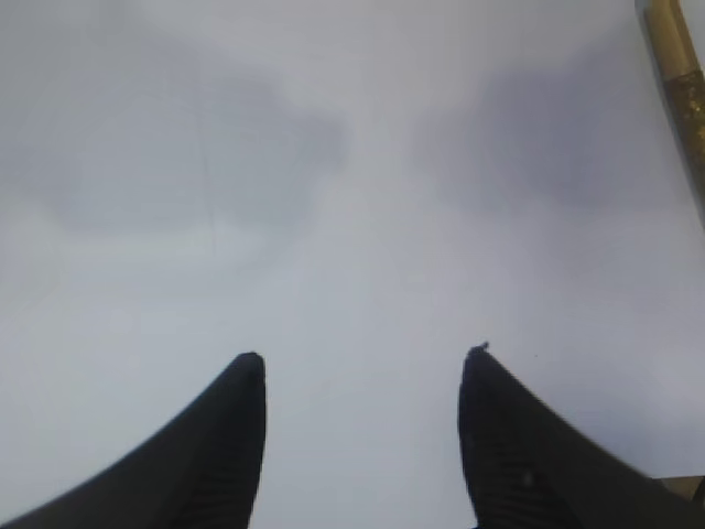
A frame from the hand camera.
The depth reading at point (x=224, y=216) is 23cm.
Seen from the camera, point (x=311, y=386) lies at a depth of 24cm.
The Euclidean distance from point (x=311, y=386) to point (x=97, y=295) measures 10cm.
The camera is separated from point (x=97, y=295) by 23cm.
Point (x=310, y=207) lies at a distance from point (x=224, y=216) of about 4cm.
